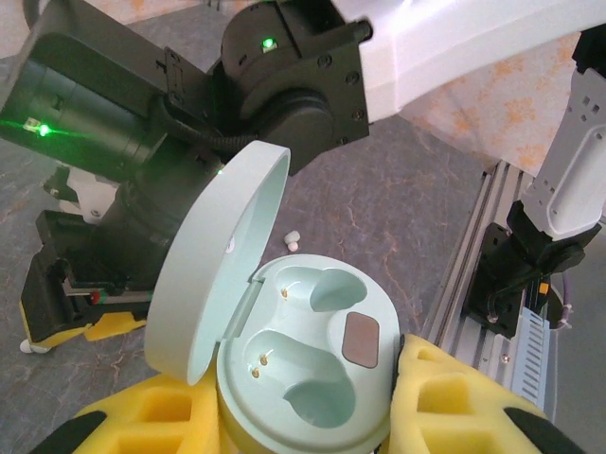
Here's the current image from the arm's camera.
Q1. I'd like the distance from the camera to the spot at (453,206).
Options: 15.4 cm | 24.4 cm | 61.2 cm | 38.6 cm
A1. 61.2 cm

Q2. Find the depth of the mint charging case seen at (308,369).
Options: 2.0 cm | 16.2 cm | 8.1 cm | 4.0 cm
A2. 8.1 cm

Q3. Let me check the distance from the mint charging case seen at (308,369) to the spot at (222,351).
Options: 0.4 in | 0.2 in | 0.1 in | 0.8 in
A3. 0.8 in

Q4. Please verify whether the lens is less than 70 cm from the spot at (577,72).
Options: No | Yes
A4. Yes

